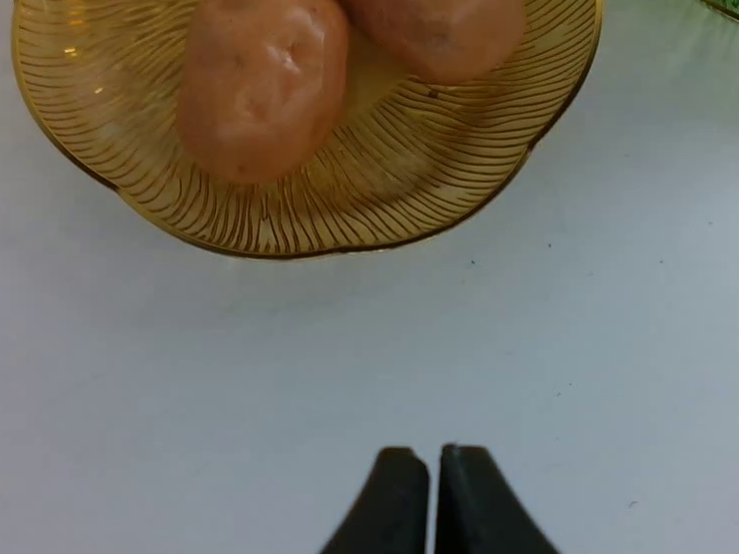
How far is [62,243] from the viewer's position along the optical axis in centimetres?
40.8

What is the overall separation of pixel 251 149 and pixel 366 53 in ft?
0.288

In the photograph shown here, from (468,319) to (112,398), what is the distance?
15.9 centimetres

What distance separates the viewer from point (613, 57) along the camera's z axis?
419 millimetres

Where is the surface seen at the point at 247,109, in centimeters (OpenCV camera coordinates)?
(-4.6, -6.4, 34.7)

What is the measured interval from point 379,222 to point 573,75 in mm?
104

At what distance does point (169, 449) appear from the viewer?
1.291 feet

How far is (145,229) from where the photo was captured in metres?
0.408

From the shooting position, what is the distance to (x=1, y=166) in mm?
413

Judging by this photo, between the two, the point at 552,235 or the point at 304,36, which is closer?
the point at 304,36

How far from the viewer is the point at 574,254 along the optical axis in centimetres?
40.5

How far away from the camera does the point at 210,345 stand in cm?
40.0

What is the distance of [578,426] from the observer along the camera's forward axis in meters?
0.391

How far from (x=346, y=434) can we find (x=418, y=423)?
0.032 meters

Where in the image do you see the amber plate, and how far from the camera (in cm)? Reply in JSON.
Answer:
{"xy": [70, 118], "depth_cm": 38.1}

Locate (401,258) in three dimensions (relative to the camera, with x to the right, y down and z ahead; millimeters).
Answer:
(15, -9, 405)
